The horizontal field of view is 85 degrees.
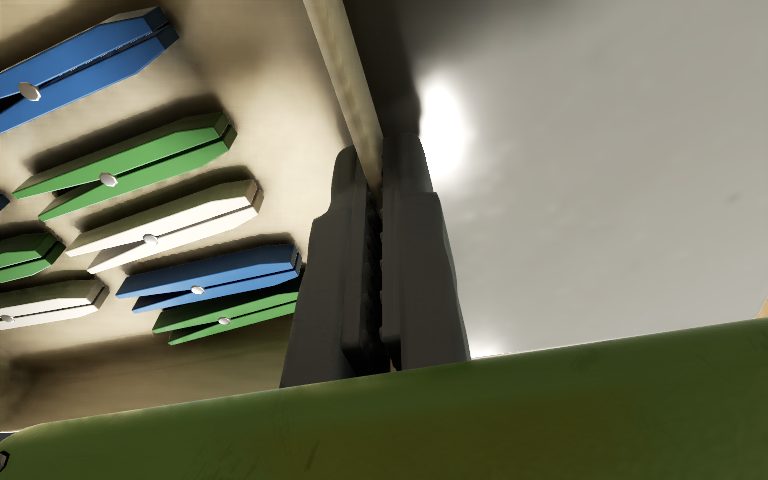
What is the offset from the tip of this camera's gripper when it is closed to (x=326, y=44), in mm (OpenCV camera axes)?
(-12, -5, -60)

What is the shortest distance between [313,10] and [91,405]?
0.21 meters

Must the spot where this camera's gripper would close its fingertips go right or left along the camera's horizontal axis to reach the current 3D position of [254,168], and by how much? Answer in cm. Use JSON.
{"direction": "left", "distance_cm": 4.3}

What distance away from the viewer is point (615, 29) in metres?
0.11

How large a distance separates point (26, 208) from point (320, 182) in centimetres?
10.7

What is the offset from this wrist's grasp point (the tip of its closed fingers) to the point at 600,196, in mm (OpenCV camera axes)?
(78, 18, 9)

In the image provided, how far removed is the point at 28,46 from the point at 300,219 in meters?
0.09

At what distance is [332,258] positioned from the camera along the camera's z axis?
0.284ft

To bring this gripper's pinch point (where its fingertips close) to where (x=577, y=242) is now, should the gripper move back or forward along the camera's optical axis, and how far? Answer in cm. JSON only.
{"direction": "forward", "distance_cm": 2.4}

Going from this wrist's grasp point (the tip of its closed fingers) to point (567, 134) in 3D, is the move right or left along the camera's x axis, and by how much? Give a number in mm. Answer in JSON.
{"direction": "right", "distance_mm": 59}

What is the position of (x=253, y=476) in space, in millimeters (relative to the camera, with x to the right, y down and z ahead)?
(-14, 25, 45)

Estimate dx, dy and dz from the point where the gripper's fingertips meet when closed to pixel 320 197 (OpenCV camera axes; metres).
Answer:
(-0.023, 0.019, 0.004)

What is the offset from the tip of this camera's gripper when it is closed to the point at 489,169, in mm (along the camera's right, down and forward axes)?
(36, 9, 2)

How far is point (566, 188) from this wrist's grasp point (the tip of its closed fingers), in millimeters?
67

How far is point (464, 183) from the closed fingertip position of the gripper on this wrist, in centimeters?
3.2

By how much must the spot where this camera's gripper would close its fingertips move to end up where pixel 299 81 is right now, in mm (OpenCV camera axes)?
(-24, -12, -23)

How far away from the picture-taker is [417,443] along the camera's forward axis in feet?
0.14

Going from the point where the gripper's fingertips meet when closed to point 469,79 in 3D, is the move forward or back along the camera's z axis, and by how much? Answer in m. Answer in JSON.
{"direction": "back", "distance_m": 0.019}

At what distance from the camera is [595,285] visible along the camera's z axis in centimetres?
18.4

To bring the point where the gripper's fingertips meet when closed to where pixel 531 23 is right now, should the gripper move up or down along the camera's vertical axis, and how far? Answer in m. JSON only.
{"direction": "up", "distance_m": 0.025}
